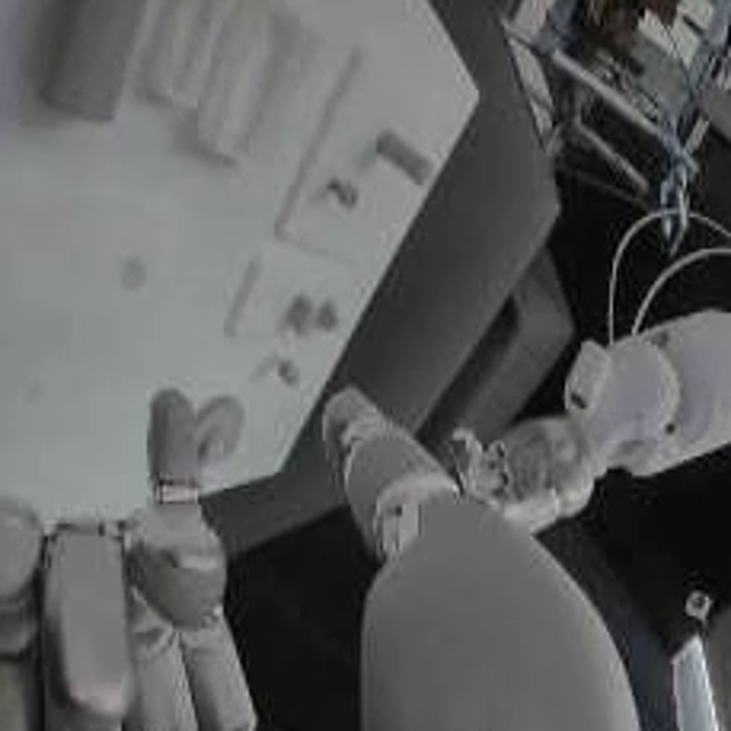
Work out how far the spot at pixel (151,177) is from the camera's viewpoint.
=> Estimated at 7.8 in.
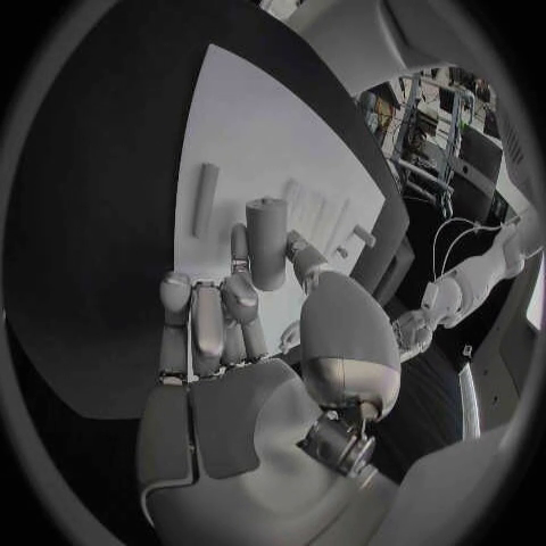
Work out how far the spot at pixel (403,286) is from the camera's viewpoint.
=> Estimated at 90.1 in.
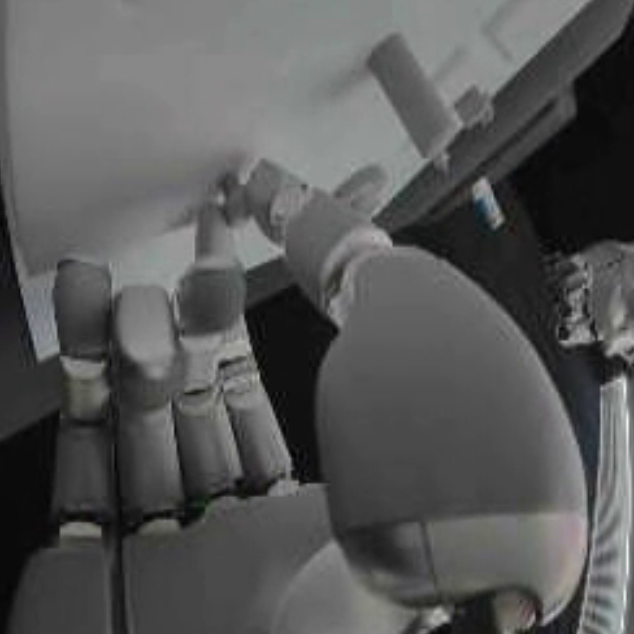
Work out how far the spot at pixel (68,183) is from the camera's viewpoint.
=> Estimated at 3.0 in.
